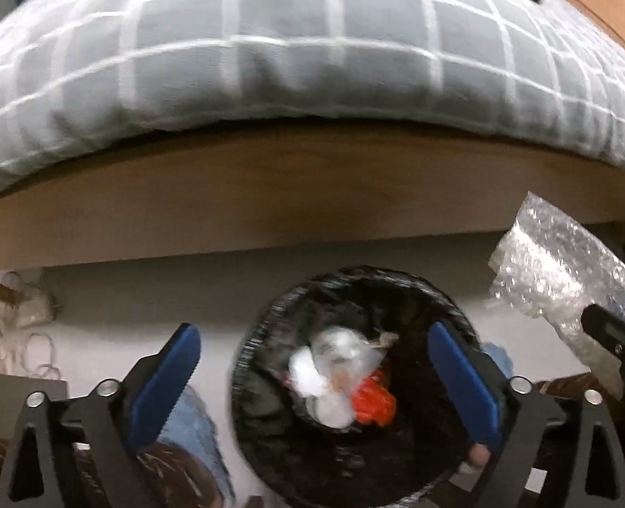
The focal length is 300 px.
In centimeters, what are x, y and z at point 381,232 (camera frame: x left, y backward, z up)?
(-7.5, -31.5, 2.4)

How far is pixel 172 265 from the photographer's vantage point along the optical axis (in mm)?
564

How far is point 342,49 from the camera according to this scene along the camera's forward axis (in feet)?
0.351

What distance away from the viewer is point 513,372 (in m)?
0.509

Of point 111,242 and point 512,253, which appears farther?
point 111,242

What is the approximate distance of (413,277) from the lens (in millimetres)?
314

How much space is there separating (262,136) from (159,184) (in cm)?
8.7

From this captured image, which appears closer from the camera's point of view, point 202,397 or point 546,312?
point 546,312

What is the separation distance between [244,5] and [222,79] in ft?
0.126

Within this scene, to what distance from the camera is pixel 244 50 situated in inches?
4.05

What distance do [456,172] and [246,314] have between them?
439mm

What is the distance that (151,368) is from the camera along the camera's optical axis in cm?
7.6

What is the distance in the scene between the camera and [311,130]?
0.565ft

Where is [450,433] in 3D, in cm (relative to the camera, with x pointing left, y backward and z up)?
(-16.3, -27.7, -21.3)

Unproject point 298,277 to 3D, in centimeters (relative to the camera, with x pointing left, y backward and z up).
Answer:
(2.7, -56.7, -4.6)

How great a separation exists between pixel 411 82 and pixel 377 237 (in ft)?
0.716

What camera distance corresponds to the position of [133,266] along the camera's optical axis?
55.9 centimetres

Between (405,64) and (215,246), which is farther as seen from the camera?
(215,246)

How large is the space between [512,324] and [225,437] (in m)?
0.641

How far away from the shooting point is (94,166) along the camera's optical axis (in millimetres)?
160

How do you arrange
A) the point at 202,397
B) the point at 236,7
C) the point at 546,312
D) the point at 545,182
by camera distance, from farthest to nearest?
the point at 202,397, the point at 545,182, the point at 546,312, the point at 236,7

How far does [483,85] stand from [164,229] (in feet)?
0.891

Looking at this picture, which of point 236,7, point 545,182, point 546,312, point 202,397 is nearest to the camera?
point 236,7
